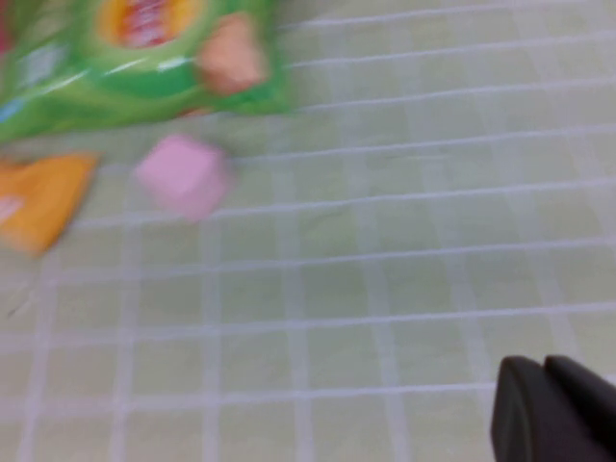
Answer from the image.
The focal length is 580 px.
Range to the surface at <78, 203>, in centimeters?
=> 37.9 centimeters.
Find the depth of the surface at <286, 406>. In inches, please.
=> 12.3 inches.
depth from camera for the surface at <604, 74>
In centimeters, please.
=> About 41.2 centimeters.
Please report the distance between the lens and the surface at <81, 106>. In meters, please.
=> Looks like 0.377 meters.
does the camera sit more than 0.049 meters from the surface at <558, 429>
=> Yes.
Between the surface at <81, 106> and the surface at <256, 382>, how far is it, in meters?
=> Estimated: 0.209 meters.
